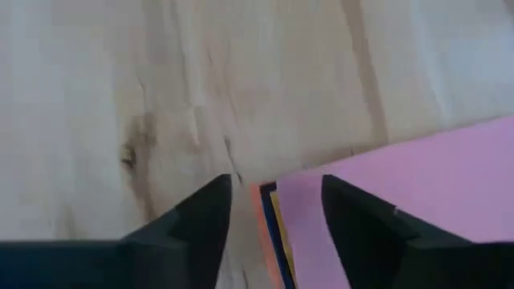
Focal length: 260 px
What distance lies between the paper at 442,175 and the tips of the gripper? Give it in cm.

~9.9 cm

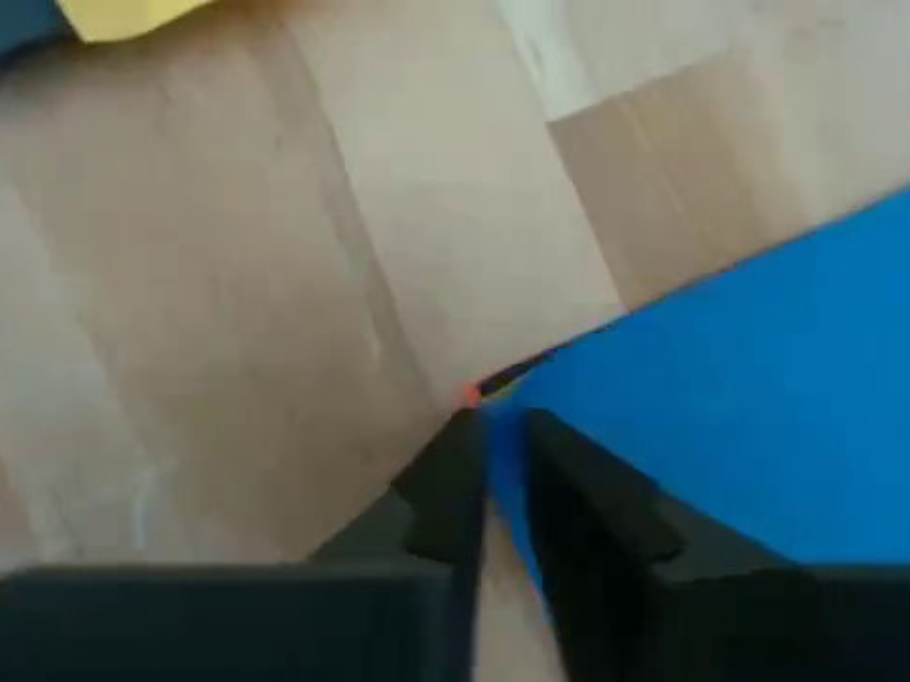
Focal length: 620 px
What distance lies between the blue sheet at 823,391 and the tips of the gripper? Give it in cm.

~6.4 cm

